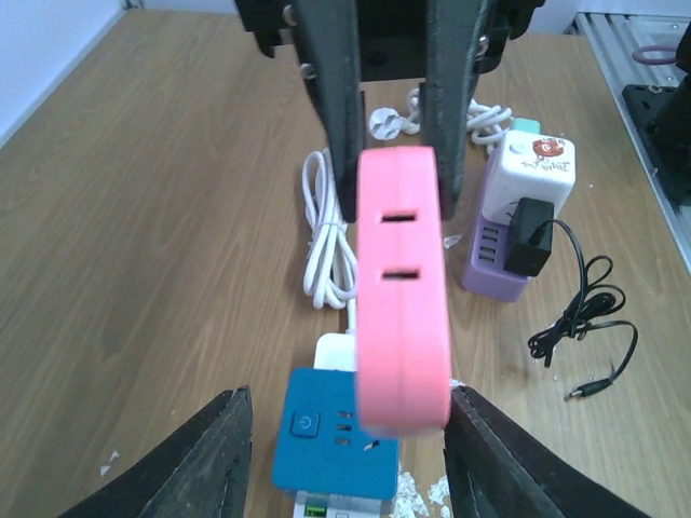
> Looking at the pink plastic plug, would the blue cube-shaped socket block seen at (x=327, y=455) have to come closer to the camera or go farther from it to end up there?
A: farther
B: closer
B
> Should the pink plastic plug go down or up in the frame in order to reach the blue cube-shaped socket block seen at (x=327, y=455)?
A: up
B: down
B
